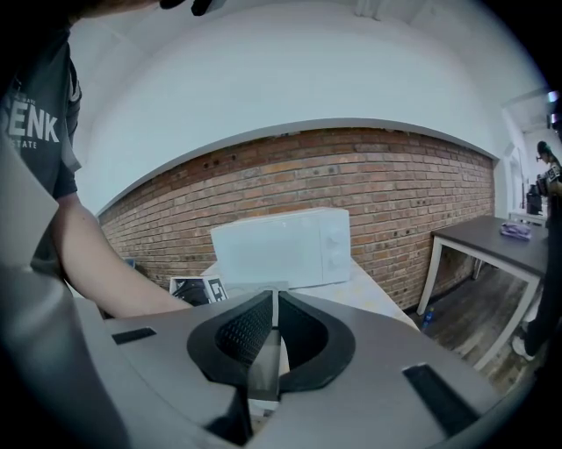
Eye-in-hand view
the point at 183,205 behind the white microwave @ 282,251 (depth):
39 centimeters.
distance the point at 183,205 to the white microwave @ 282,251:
82 centimeters.
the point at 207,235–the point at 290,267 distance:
65 centimeters.
